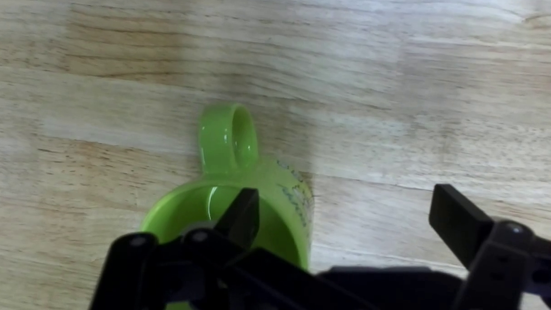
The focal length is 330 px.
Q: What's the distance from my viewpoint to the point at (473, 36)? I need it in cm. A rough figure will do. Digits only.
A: 21
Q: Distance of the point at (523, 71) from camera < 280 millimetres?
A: Yep.
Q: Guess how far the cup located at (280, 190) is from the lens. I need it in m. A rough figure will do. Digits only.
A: 0.17
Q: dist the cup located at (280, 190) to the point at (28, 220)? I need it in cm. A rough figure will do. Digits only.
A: 24
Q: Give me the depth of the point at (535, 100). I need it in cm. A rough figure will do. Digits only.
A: 21
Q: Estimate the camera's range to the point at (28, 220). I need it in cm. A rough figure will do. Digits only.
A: 29
